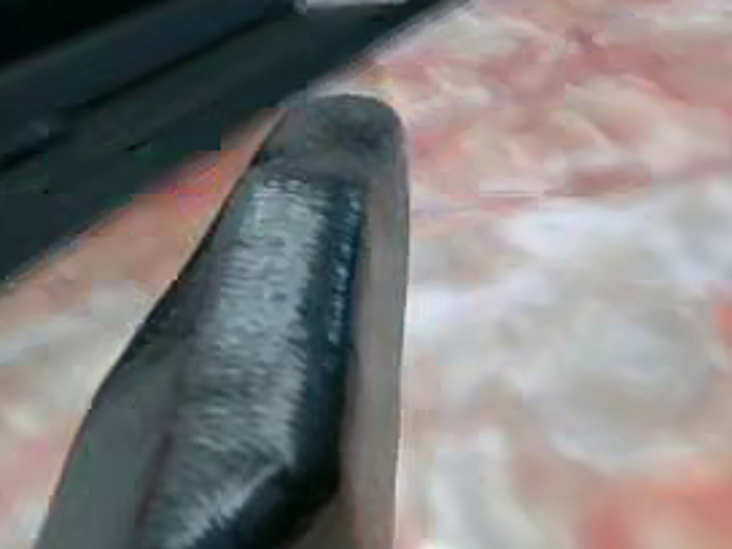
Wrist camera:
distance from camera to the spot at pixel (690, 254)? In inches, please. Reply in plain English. Relative to the camera, the spot at pixel (690, 254) sits at a depth of 14.7 in.
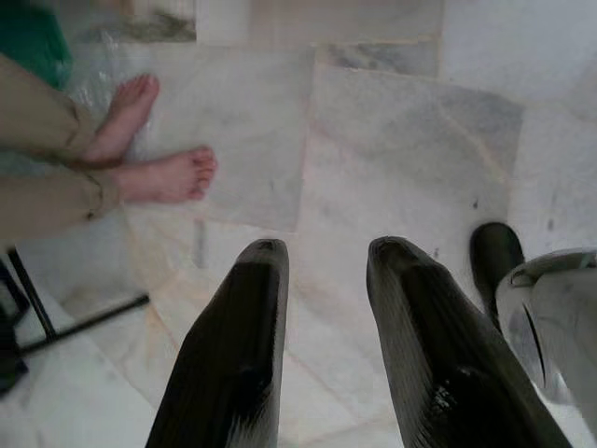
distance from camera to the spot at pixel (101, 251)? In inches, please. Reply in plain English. Relative to the camera, the spot at pixel (101, 251) sits at a depth of 33.0 in.
